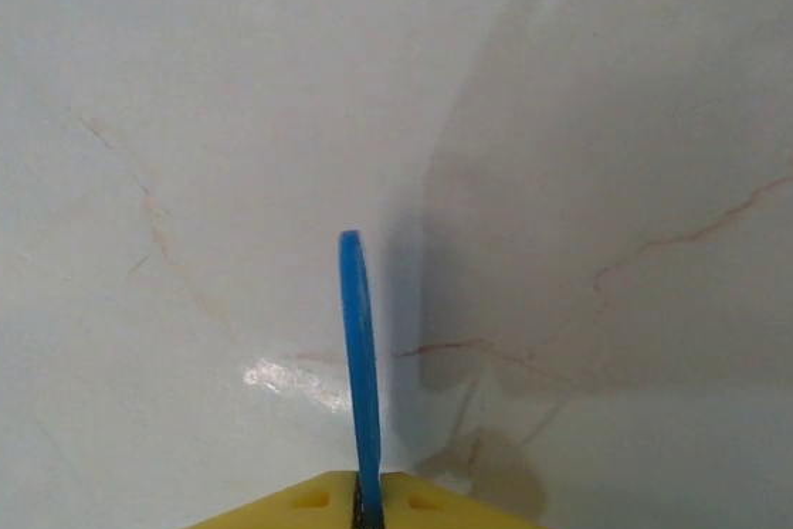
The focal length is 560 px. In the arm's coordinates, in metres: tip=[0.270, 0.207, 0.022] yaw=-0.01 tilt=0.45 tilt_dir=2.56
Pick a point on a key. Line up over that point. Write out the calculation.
Key: pixel (361, 370)
Where the gripper would land: (394, 465)
Gap right in the picture ≈ 0.003 m
Gap up in the picture ≈ 0.027 m
Picture right, in the arm's axes = (cos(yaw), sin(yaw)) = (cos(-0.01), sin(-0.01)) = (1.000, -0.010)
Picture up, in the arm's axes = (-sin(yaw), cos(yaw)) = (0.010, 1.000)
Move = gap right × picture right + gap up × picture up = 0.003 × (1.000, -0.010) + 0.027 × (0.010, 1.000) = (0.003, 0.027) m
New position = tip + move = (0.270, 0.207) + (0.003, 0.027) = (0.273, 0.234) m
Distance to move = √(0.003² + 0.027²) = 0.027 m
Lined up to begin with (within 0.02 m)? 0.027 ≥ 0.02, so no
